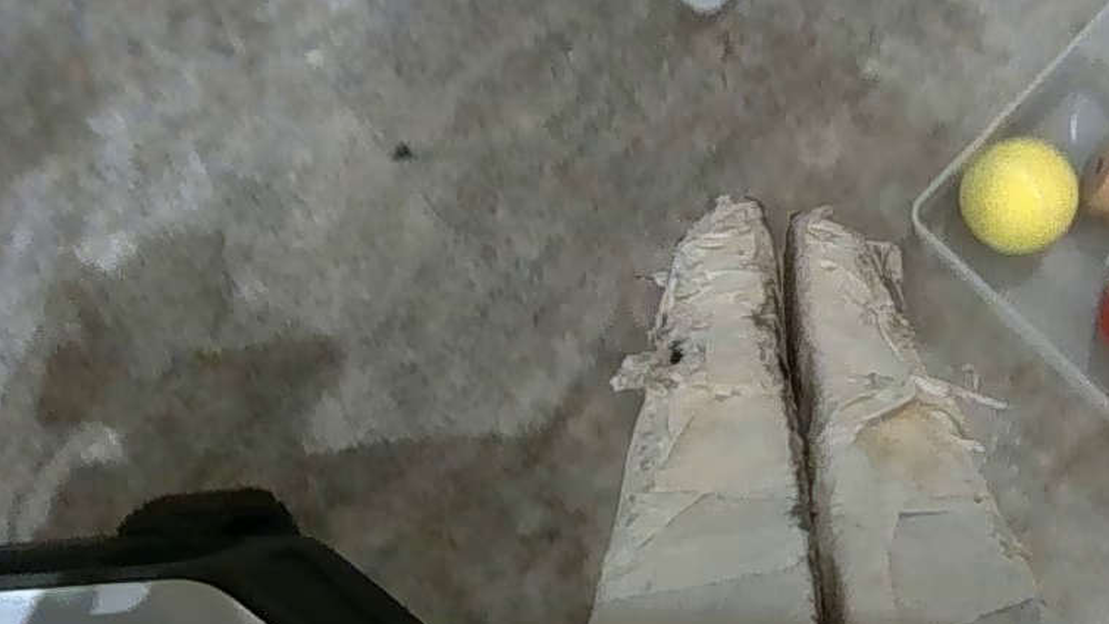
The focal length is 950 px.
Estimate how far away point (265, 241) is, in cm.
61.3
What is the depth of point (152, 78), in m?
0.624
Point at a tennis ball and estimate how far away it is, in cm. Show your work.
Location: (1021, 179)
Opposite edges: (972, 230), (1065, 160)
Size in the image = √((1065 - 972)² + (230 - 160)²) = 116 px
Real size ≈ 6.1 cm
Depth = focal length · real size / size in the image = 950 · 6.1 / 116 = 50.0 cm
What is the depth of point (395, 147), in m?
0.608
